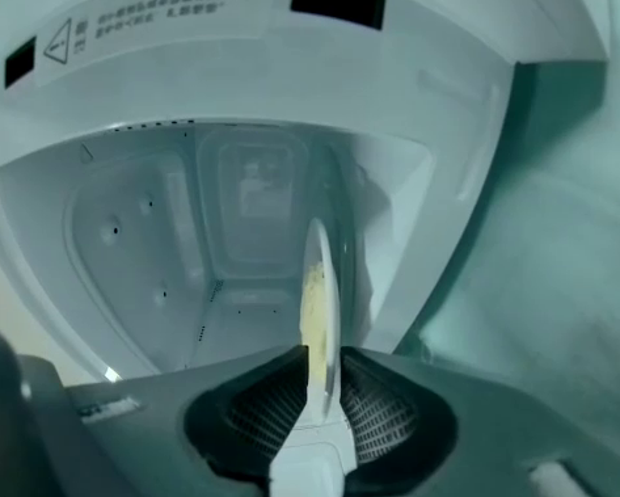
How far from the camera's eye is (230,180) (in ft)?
0.910

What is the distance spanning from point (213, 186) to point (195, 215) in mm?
50

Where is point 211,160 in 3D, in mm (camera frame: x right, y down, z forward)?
(-143, -125, 257)

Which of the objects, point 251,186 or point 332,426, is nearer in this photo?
point 332,426

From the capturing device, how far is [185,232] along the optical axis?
265 mm

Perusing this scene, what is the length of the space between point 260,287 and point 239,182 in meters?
0.199

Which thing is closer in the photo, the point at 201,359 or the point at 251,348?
the point at 201,359

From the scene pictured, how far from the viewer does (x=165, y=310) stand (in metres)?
0.214

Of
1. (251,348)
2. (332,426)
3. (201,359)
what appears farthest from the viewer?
(251,348)

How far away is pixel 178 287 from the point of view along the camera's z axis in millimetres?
254

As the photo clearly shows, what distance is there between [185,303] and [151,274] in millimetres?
82

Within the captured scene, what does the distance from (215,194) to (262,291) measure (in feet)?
0.639

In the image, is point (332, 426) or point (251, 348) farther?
point (251, 348)

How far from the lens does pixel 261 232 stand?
33.5 centimetres

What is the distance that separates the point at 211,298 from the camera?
1.096 feet

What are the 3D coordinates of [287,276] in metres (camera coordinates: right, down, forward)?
(-0.044, 0.054, 0.387)

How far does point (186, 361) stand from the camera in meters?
0.219

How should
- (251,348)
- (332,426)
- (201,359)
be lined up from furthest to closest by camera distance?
1. (251,348)
2. (201,359)
3. (332,426)

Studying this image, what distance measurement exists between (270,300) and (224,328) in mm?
97

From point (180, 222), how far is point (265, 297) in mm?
198

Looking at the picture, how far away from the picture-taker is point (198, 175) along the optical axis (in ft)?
0.858

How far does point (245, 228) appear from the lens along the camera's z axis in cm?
32.9

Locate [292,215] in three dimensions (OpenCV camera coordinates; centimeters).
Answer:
(-2.8, -5.3, 31.9)
